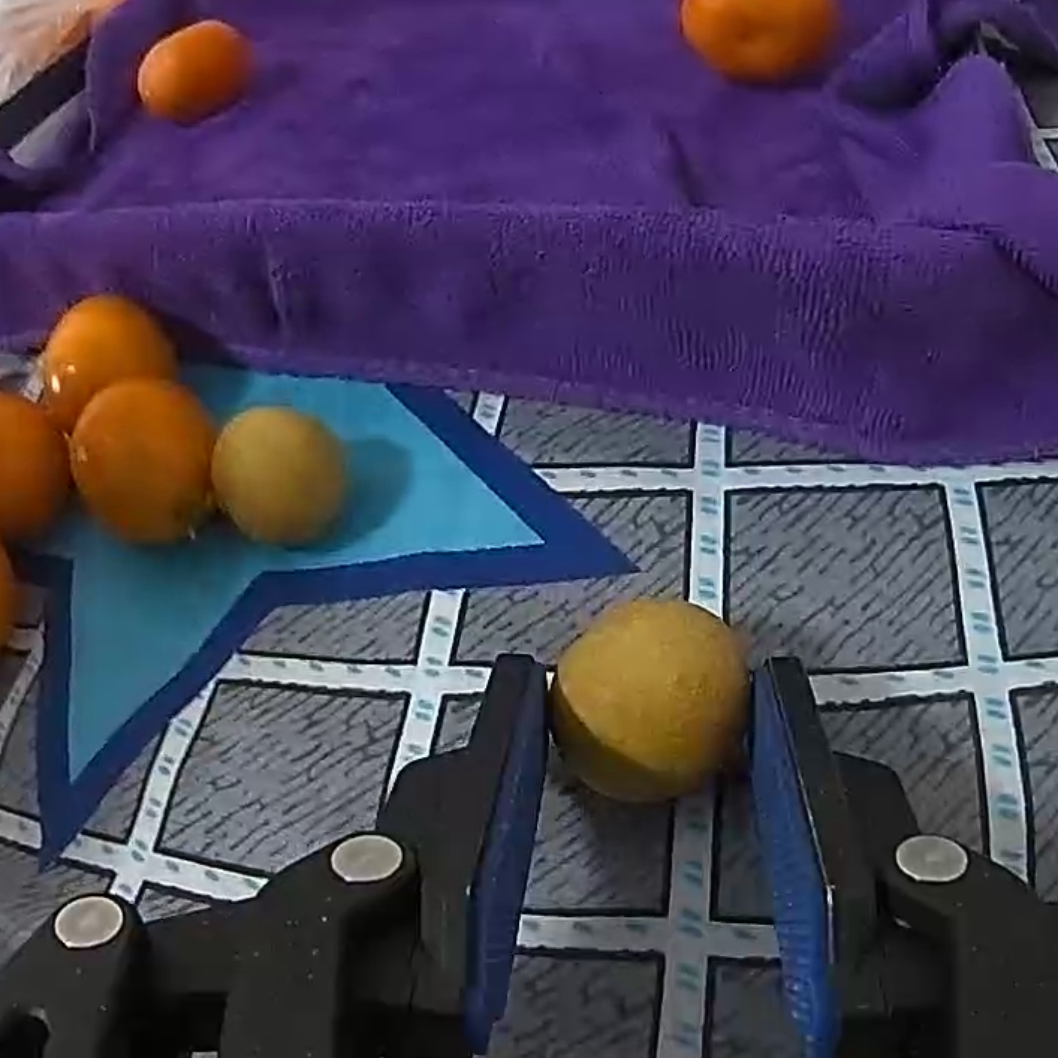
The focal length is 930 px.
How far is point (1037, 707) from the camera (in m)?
0.121
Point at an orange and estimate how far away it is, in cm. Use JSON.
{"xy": [759, 8], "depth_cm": 22.0}
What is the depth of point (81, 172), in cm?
26.7
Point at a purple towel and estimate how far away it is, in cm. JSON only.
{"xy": [476, 171], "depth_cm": 22.7}
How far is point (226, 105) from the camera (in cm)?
27.7
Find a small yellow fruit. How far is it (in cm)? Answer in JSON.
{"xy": [650, 690], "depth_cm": 10.7}
